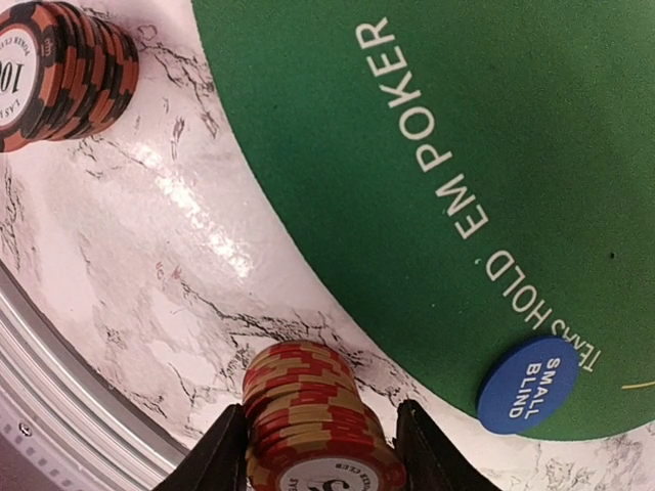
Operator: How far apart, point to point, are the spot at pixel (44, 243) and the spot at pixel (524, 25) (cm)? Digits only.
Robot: 18.7
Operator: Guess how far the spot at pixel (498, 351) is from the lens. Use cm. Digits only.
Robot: 11.5
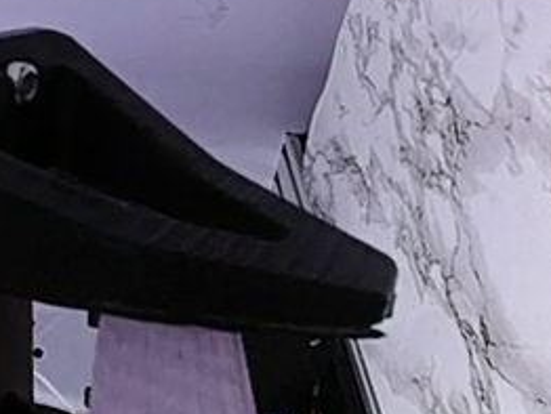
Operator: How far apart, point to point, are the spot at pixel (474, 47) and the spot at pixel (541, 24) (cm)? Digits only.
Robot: 5.5
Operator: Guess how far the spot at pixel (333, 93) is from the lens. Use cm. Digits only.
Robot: 51.2
